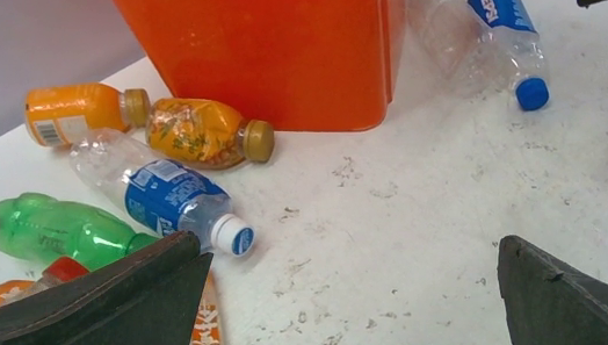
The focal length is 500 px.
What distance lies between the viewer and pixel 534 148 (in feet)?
1.501

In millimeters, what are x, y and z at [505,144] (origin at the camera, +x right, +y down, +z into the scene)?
(195, -27, 468)

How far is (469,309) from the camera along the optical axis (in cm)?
37.2

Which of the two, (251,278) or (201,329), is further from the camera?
(251,278)

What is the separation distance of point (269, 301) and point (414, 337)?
122mm

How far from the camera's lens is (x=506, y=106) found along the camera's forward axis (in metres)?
0.499

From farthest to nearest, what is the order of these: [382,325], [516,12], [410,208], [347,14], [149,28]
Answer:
1. [516,12]
2. [149,28]
3. [410,208]
4. [347,14]
5. [382,325]

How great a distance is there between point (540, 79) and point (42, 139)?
1.704ft

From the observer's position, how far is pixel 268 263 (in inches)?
17.37

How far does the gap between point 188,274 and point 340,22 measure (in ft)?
1.070

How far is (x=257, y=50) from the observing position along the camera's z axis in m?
0.461

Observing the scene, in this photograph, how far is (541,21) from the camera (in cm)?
57.5

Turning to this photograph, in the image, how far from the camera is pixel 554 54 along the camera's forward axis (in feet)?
1.755

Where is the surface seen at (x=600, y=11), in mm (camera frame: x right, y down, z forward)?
(354, -194, 565)

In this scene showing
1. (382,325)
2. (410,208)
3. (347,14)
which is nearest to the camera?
(382,325)

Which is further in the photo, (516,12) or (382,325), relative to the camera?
(516,12)

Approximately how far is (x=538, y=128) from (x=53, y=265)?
1.431 feet

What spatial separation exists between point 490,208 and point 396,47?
0.208 metres

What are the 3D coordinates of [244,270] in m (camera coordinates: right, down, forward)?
(-0.050, 0.084, 0.442)

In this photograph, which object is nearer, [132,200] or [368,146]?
[132,200]

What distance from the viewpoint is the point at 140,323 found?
11.2 cm

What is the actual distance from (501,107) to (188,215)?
1.062 feet

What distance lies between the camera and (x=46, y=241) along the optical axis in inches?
17.39
